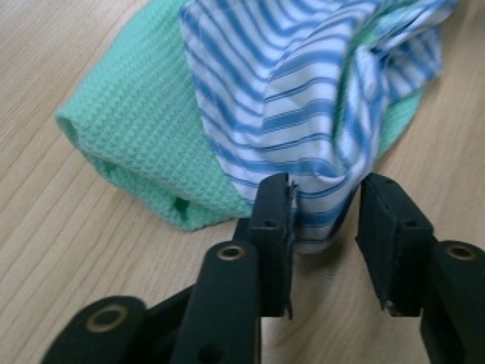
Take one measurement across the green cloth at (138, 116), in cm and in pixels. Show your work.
True size ≈ 6.6 cm
Edge pixels: (115, 41), (171, 223)
Size in the image = √((171 − 115)² + (223 − 41)²) = 190 px
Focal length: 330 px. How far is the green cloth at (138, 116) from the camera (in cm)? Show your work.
Distance from the camera = focal length × true size / size in the image = 330 × 6.6 / 190 = 11.5 cm
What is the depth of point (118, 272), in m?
0.122
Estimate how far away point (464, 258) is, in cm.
6.6
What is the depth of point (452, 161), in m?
0.127
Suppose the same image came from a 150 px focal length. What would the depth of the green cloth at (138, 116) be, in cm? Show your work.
Distance from the camera = focal length × true size / size in the image = 150 × 6.6 / 190 = 5.2 cm
